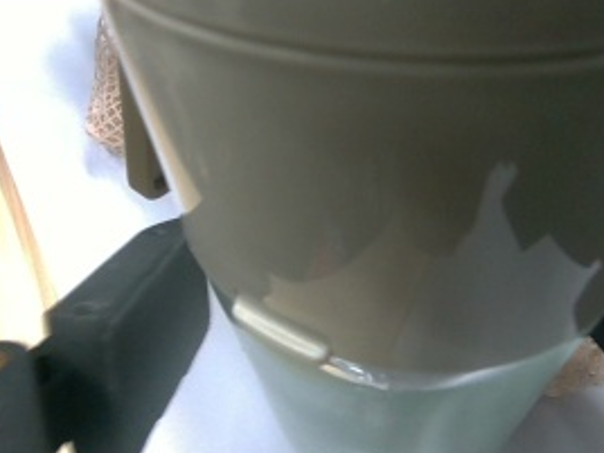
camera-to-bottle at pixel 384,219 distance: 5.1 centimetres.
further back: pixel 492,3 or pixel 140,363: Pixel 140,363.
depth of pixel 359,386: 7.4 centimetres.
pixel 25,176 vs pixel 255,386 farther: Pixel 25,176.
the bottle at pixel 384,219 to pixel 359,386 dist: 3.3 centimetres.
viewer distance to pixel 212,348: 18.0 centimetres.
pixel 237,361 z-depth: 17.6 centimetres.
